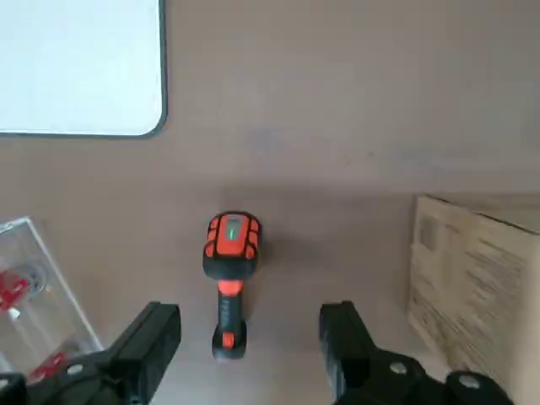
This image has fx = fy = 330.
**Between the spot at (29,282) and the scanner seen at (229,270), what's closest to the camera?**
the scanner seen at (229,270)

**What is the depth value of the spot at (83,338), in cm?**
52 centimetres

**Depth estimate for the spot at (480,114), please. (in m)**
0.45 metres

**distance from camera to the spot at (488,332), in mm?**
305 millimetres

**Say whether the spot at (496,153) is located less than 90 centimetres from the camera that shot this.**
yes

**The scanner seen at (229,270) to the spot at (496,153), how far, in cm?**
41 centimetres

